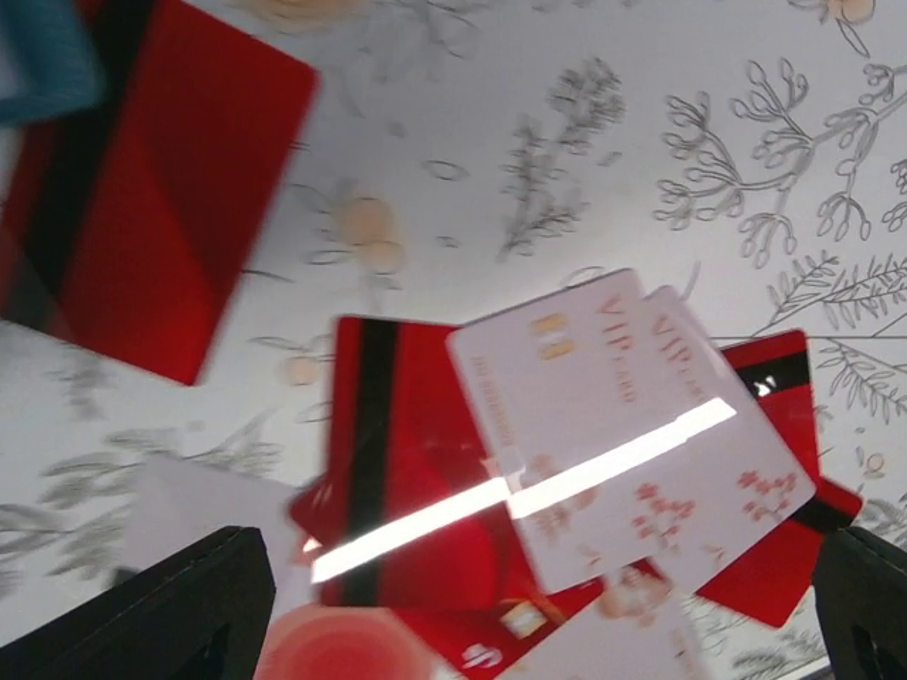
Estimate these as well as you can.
(1) What's the vertical misalignment between the gripper heading and the red card located at (145,177), seen in the wrist cam in cm?
Solution: up: 4.5 cm
(2) Do I correct left or right to get aligned with the red card located at (145,177)?
Solution: left
(3) Give me the range from the camera to the red card located at (145,177). Use cm.
Solution: 14.3 cm
